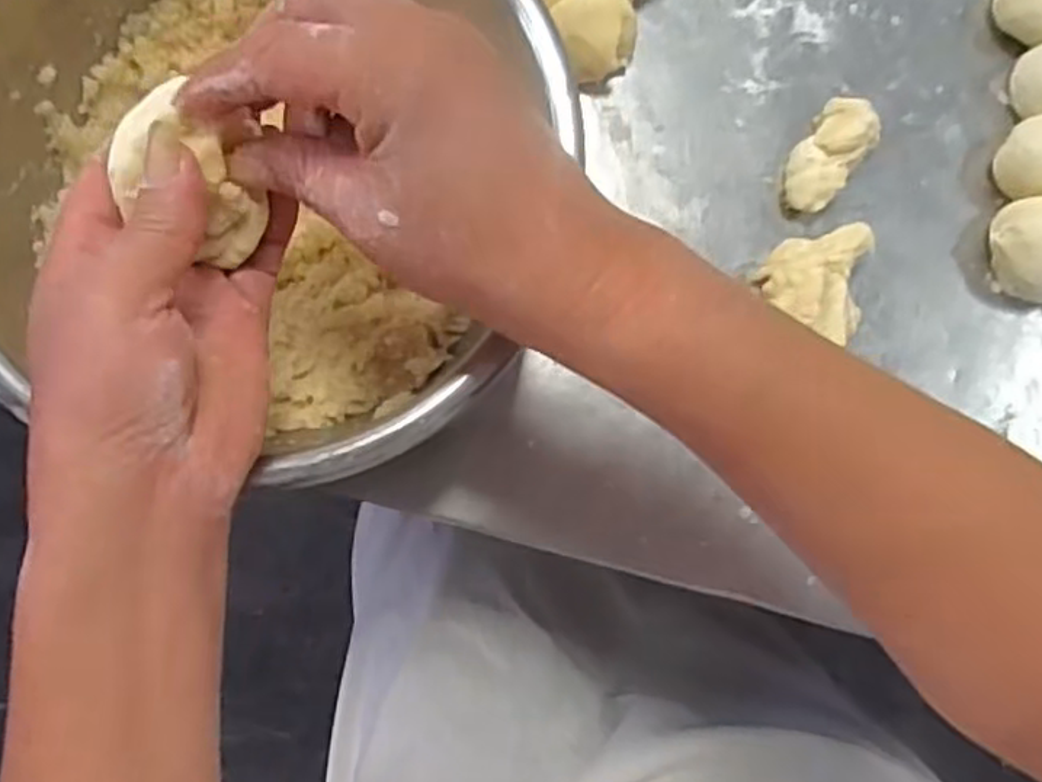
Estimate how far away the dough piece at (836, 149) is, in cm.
44.1
